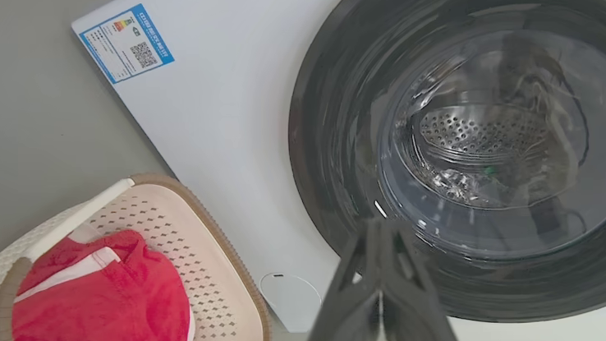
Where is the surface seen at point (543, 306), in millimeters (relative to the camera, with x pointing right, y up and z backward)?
(307, -177, -468)

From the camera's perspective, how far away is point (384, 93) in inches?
16.59

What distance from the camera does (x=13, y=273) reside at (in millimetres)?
327

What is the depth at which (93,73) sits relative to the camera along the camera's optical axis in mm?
554

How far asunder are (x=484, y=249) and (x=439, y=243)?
0.060m

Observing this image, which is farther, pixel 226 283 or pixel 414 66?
pixel 226 283

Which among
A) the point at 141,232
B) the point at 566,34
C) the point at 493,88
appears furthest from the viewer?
the point at 141,232

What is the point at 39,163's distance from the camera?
1.582ft

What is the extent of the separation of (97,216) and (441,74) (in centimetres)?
40.1

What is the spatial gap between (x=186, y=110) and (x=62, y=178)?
0.152 metres

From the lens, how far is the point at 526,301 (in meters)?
0.480

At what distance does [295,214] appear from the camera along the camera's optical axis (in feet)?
1.875

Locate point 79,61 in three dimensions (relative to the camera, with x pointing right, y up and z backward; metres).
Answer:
(-0.268, 0.133, -0.542)

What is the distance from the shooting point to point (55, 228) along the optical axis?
1.157 ft

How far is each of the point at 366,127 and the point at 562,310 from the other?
34.5cm

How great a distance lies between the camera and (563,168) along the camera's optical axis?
1.400ft

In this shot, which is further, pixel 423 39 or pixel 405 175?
pixel 405 175

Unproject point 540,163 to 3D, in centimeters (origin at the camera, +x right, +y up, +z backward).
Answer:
(28.3, 0.8, -43.8)

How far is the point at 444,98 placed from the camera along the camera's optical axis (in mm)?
433

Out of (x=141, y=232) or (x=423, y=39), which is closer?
(x=423, y=39)

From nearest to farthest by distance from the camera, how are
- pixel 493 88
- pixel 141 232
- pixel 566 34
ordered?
1. pixel 566 34
2. pixel 493 88
3. pixel 141 232

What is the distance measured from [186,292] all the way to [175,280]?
0.092 ft

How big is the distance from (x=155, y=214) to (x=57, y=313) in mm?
127
